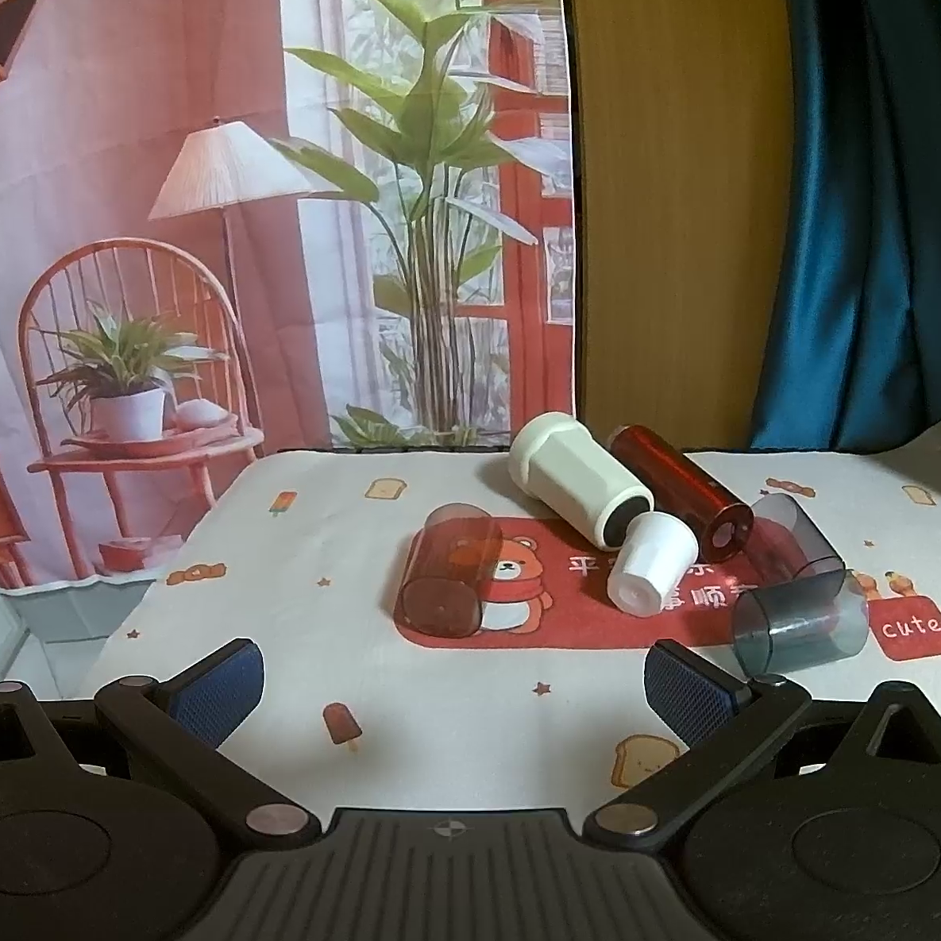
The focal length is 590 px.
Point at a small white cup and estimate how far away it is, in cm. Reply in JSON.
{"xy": [652, 568], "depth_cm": 43.0}
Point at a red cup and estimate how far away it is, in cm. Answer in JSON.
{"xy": [687, 493], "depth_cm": 51.7}
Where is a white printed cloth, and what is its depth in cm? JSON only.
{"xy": [319, 538], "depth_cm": 57.5}
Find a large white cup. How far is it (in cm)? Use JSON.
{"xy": [581, 487], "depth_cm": 51.5}
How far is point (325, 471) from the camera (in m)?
0.70
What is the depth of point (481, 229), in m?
0.76
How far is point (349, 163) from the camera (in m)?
0.70
